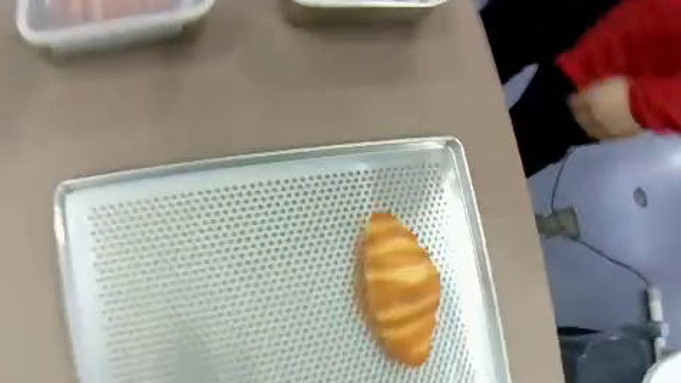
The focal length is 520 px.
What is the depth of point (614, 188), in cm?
180.2
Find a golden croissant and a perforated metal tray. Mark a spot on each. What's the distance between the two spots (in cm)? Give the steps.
Golden croissant: at (399, 286), depth ≈ 45.5 cm
Perforated metal tray: at (204, 317), depth ≈ 44.5 cm
Gap in the image plane ≈ 17.4 cm
Depth gap = 45.5 - 44.5 = 1.0 cm
Straight-line distance = √(gap in the image plane² + depth gap²) = √(17.4² + 1.0²) = 17.4 cm
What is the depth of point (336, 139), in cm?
50.6
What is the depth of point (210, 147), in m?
0.466
